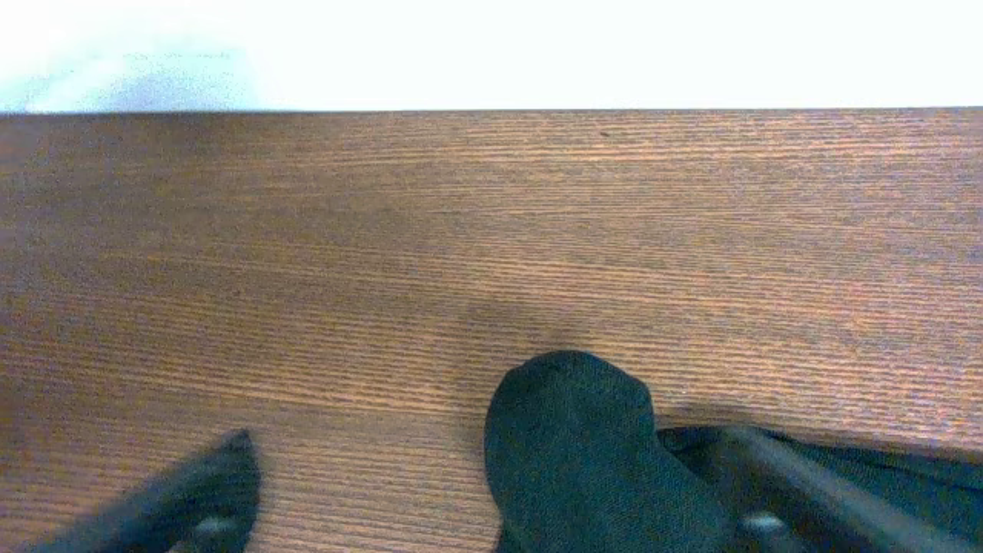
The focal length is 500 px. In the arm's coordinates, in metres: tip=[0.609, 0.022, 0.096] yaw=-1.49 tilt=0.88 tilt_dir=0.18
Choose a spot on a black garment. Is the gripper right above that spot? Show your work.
Black garment: pixel (595, 492)
Where the gripper would land: (516, 472)
Error right in the image ≈ 0.025 m
Error up in the image ≈ -0.006 m
Image right, in the arm's axes = (cos(yaw), sin(yaw)) = (cos(-1.49), sin(-1.49)) = (0.081, -0.997)
Image up, in the arm's axes = (-sin(yaw), cos(yaw)) = (0.997, 0.081)
Move = error right * image right + error up * image up = 0.025 * (0.081, -0.997) + (-0.006) * (0.997, 0.081) = (-0.004, -0.025) m
Target = tip + move = (0.609, 0.022) + (-0.004, -0.025) = (0.605, -0.003) m
Length of the move = sqrt((-0.004)^2 + (-0.025)^2) = 0.025 m
Lined up (within 0.02 m)? 0.025 >= 0.02, so no
